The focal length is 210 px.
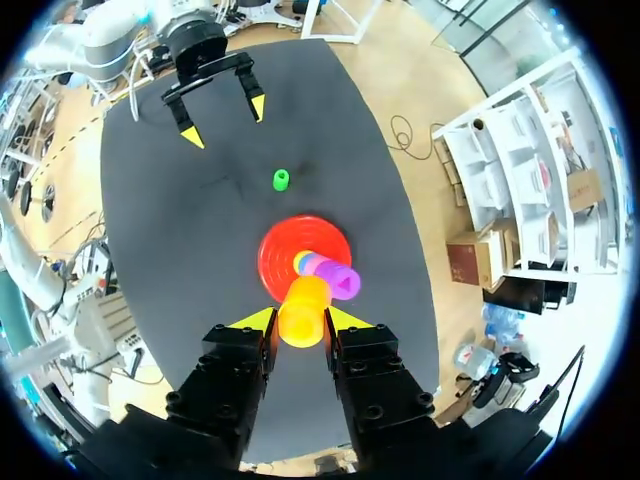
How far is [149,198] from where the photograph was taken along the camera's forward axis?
344mm

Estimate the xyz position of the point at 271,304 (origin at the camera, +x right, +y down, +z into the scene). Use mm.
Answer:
(-69, 133, 379)

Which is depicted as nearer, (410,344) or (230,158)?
(230,158)

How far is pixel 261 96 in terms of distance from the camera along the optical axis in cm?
24.0

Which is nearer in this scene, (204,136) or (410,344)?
(204,136)

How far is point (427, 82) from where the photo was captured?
1352 mm

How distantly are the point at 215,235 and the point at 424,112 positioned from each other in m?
1.777

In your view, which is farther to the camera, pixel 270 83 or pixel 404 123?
pixel 404 123

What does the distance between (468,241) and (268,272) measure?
138.9 cm

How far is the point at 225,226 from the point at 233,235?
0.023 m

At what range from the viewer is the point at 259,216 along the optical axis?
0.378 meters

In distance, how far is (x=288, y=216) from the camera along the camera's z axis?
386mm

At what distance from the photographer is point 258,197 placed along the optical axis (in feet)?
1.242

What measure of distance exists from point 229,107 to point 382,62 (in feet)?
5.627

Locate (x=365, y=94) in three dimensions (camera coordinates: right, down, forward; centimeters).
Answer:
(41.0, -100.4, 124.4)

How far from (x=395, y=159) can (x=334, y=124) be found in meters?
1.042

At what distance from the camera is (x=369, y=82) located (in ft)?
4.117

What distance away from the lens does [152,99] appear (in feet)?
1.103

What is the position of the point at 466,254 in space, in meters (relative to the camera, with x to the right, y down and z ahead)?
(1.075, 0.140, 1.143)

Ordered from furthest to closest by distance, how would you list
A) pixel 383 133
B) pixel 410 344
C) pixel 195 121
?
pixel 383 133 → pixel 410 344 → pixel 195 121

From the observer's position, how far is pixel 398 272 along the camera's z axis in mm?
417

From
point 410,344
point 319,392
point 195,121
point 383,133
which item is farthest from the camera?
point 383,133

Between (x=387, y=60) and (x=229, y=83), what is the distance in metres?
1.745
